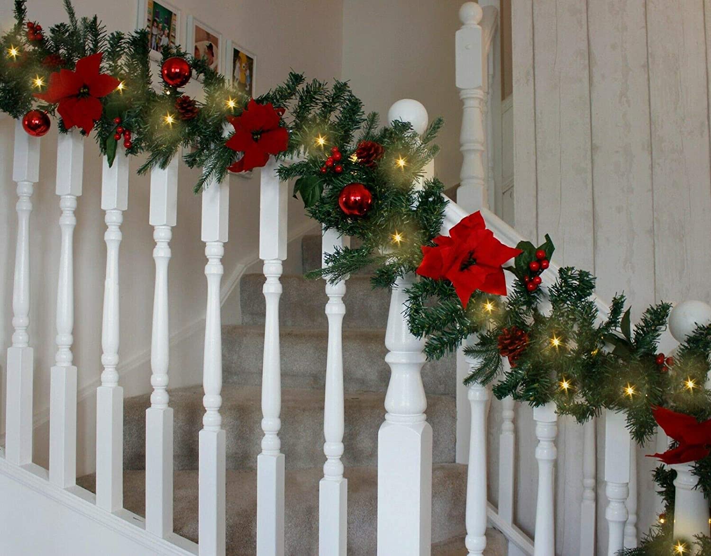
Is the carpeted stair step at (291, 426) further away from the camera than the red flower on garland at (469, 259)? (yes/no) Yes.
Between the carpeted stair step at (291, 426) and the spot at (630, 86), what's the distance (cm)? Just about 130.5 centimeters.
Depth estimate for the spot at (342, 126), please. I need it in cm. It's about 208.3 centimeters away.
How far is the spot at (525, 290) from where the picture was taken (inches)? Its depth is about 77.4 inches.
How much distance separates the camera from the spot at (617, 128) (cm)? The depth is 292.2 centimeters.
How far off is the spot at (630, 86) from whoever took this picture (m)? It's 2.913 meters away.
